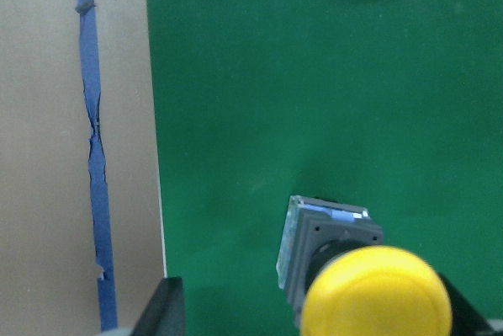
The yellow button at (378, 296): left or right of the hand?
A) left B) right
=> B
